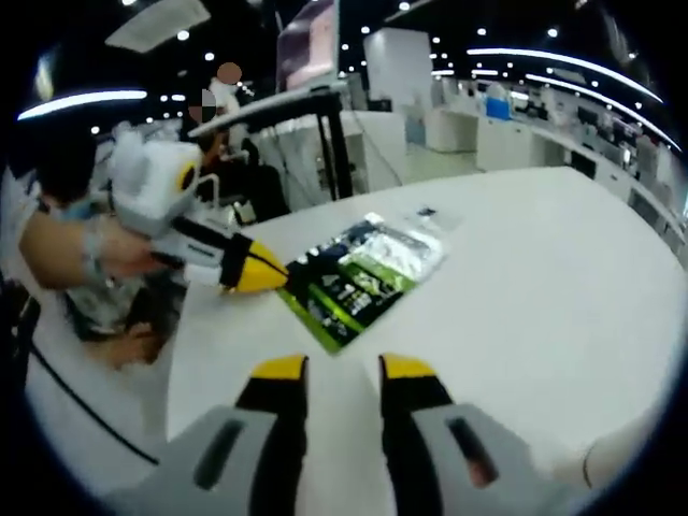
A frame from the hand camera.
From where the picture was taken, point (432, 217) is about 27.4 cm away.
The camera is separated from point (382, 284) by 19.6 cm.
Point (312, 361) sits 15.0 cm from the camera.
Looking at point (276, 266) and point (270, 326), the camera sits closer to point (270, 326).
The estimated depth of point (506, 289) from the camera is 16.8 cm.
